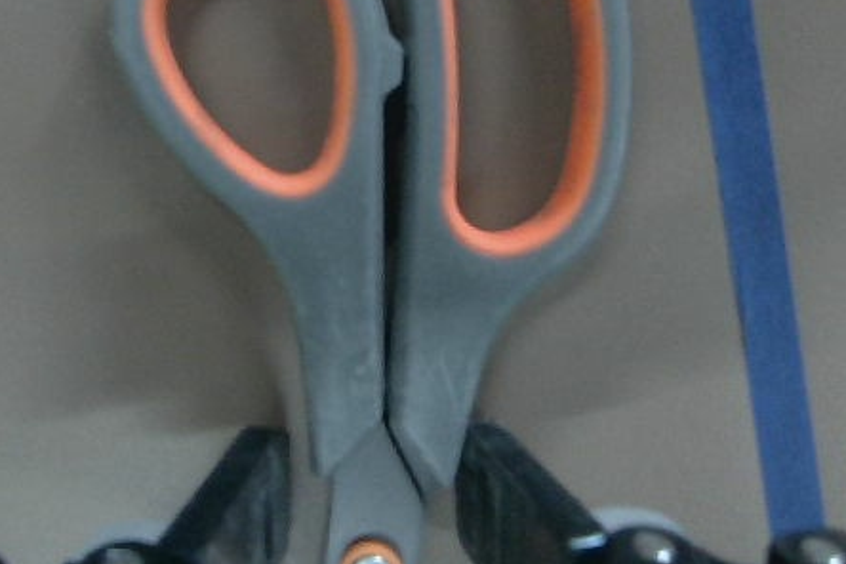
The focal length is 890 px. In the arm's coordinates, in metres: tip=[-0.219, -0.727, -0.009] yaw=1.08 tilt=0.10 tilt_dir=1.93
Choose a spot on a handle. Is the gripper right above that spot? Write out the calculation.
Handle: pixel (463, 275)
Spot straight below the gripper: (367, 473)
Error right in the image ≈ 0.013 m
Error up in the image ≈ 0.040 m
Image right, in the arm's axes = (cos(yaw), sin(yaw)) = (cos(1.08), sin(1.08)) = (0.471, 0.882)
Image up, in the arm's axes = (-sin(yaw), cos(yaw)) = (-0.882, 0.471)
Move = error right · image right + error up · image up = 0.013 · (0.471, 0.882) + 0.040 · (-0.882, 0.471) = (-0.029, 0.030) m
Goal = tip + move = (-0.219, -0.727) + (-0.029, 0.030) = (-0.248, -0.697) m
Length of the move = √((-0.029)² + 0.030²) = 0.042 m
Lined up (within 0.02 m)? 0.042 ≥ 0.02, so no
